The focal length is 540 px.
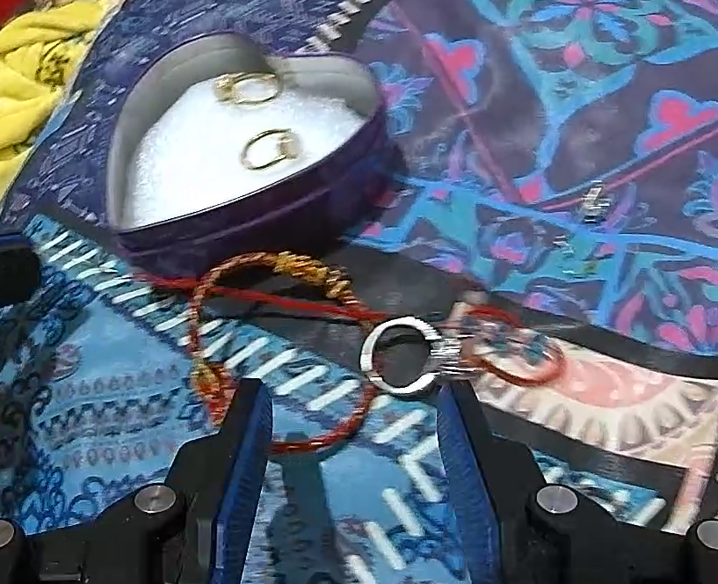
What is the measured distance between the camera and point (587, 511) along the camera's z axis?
0.245 ft

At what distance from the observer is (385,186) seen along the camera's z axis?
7.38 inches

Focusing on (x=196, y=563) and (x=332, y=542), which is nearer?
(x=196, y=563)

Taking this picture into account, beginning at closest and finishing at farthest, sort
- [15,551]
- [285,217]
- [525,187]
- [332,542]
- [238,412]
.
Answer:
[15,551] < [238,412] < [332,542] < [285,217] < [525,187]

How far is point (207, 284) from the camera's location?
0.17 meters

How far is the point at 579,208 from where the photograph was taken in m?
0.17

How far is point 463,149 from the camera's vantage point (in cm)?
19.3

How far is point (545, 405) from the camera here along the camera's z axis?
0.462 feet

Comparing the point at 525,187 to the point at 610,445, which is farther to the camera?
the point at 525,187

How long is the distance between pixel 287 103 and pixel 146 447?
128mm

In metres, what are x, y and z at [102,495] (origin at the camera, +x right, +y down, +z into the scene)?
(-0.074, 0.060, 0.138)

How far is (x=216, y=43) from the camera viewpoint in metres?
0.20

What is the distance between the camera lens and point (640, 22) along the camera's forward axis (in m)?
0.18

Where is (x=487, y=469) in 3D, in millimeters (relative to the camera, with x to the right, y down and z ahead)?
(22, 30, 88)

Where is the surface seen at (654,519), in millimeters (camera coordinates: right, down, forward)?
(75, 59, 115)

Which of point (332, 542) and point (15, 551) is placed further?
point (332, 542)

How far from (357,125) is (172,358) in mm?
96

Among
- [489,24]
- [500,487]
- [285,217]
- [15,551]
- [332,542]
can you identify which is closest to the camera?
[15,551]

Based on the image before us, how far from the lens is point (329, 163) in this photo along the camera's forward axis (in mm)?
157

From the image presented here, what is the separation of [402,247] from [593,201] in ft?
0.22

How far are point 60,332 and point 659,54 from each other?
0.25 meters

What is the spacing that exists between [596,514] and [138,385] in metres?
0.14

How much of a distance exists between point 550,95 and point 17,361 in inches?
8.81
